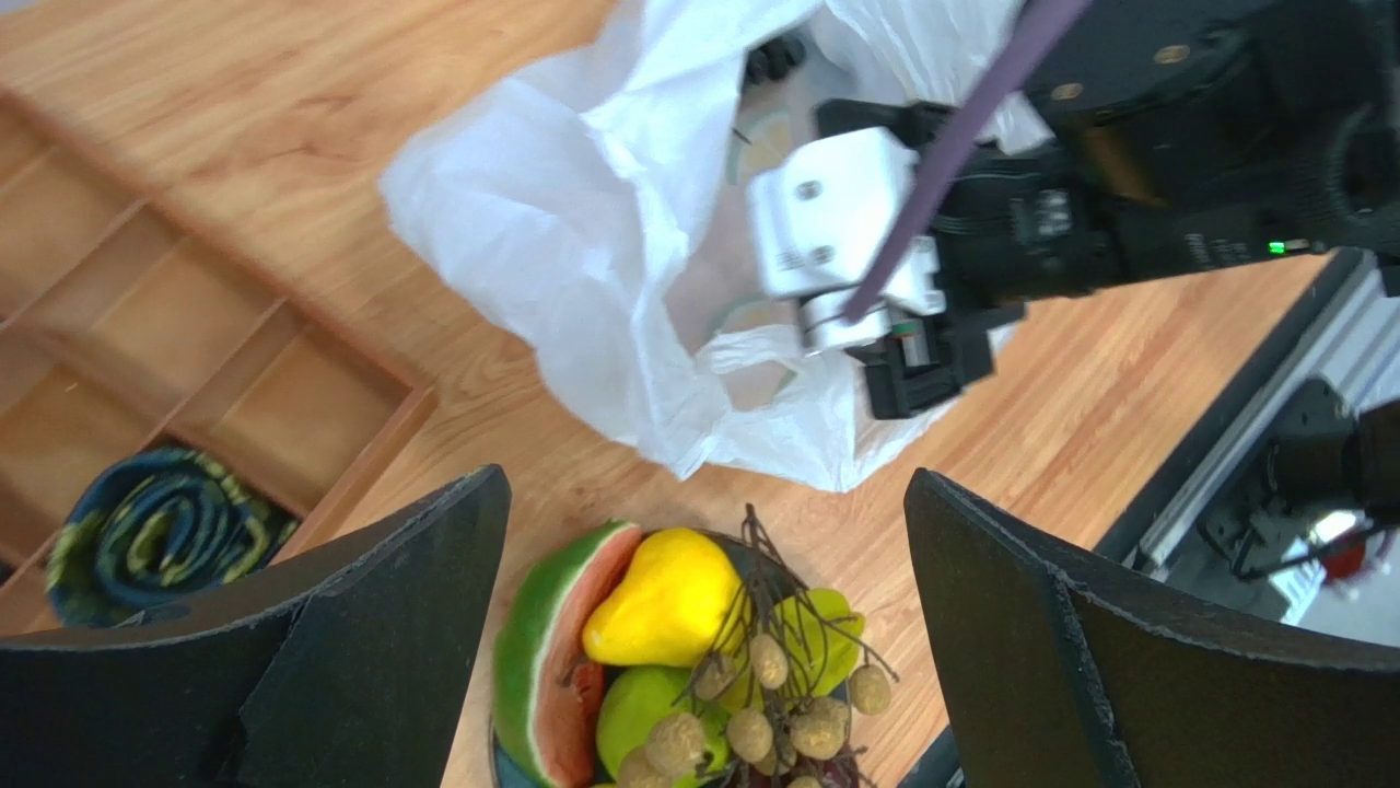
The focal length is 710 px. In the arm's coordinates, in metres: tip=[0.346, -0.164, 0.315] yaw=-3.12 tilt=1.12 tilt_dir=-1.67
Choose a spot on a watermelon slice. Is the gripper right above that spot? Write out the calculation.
Watermelon slice: pixel (547, 687)
Spot straight below the gripper: (604, 535)
Error right in the image: about -0.026 m
Error up in the image: about -0.076 m
Image right, in the arm's axes = (cos(yaw), sin(yaw)) = (cos(-3.12), sin(-3.12)) = (-1.000, -0.022)
Image up, in the arm's axes = (-sin(yaw), cos(yaw)) = (0.022, -1.000)
Move = error right * image right + error up * image up = -0.026 * (-1.000, -0.022) + (-0.076) * (0.022, -1.000) = (0.024, 0.077) m
New position = tip + move = (0.346, -0.164) + (0.024, 0.077) = (0.370, -0.087) m
Distance to move = sqrt(0.024^2 + 0.077^2) = 0.081 m
Lined up (within 0.02 m)? 0.081 >= 0.02, so no
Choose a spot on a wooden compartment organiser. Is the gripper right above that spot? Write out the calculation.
Wooden compartment organiser: pixel (162, 346)
Spot straight below the gripper: (604, 535)
Error right in the image: about -0.246 m
Error up in the image: about 0.100 m
Image right, in the arm's axes = (cos(yaw), sin(yaw)) = (cos(-3.12), sin(-3.12)) = (-1.000, -0.022)
Image up, in the arm's axes = (-sin(yaw), cos(yaw)) = (0.022, -1.000)
Move = error right * image right + error up * image up = -0.246 * (-1.000, -0.022) + 0.100 * (0.022, -1.000) = (0.248, -0.095) m
New position = tip + move = (0.346, -0.164) + (0.248, -0.095) = (0.594, -0.259) m
Distance to move = sqrt(0.248^2 + (-0.095)^2) = 0.266 m
Lined up (within 0.02 m)? 0.266 >= 0.02, so no
